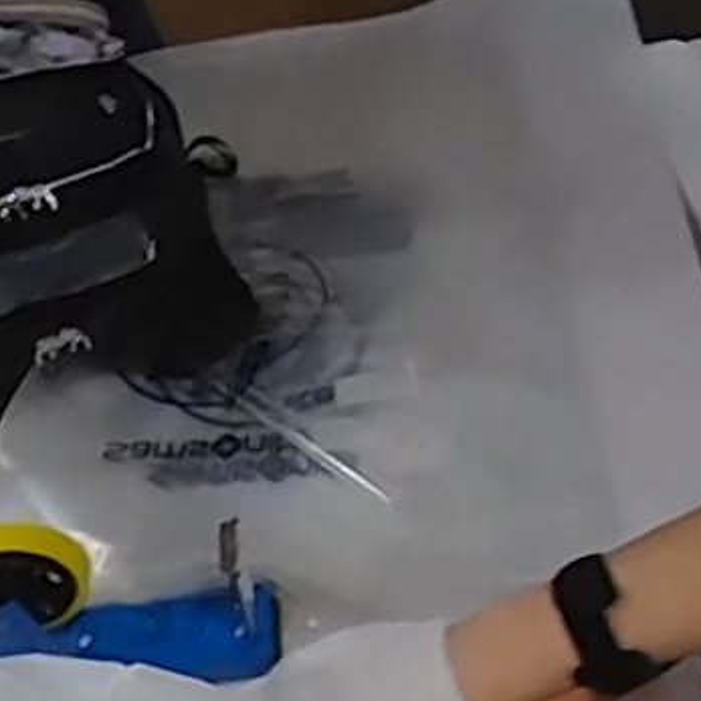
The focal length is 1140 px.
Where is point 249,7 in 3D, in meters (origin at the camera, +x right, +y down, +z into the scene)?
(-0.178, -0.606, 2.000)

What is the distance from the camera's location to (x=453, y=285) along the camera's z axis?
1.050 m

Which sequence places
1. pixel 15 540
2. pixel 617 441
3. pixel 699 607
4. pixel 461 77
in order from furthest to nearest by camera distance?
pixel 461 77 > pixel 617 441 > pixel 15 540 > pixel 699 607

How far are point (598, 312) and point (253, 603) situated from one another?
1.396ft

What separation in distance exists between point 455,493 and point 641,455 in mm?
157

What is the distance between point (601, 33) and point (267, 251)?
570 millimetres

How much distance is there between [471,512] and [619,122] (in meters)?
0.737

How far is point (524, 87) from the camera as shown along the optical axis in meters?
1.487

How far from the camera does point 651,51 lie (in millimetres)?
1403

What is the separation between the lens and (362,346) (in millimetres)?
1011

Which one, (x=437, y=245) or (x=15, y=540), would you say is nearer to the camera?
(x=15, y=540)

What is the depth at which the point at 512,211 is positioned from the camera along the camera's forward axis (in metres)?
1.550

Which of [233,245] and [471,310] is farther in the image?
[233,245]

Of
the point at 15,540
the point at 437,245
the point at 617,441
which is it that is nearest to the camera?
the point at 15,540

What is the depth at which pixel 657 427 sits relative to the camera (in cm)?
94.6

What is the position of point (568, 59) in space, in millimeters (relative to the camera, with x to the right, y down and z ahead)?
(279, -372, 1447)

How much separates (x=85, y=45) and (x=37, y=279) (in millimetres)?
286

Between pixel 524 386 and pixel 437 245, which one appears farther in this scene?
pixel 437 245

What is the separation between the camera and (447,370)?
988 mm

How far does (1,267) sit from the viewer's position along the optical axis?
2.736ft

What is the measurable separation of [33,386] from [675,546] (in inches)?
24.35

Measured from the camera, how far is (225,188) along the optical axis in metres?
1.192

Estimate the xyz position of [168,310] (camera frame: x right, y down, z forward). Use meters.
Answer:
(-0.160, -0.036, 1.011)
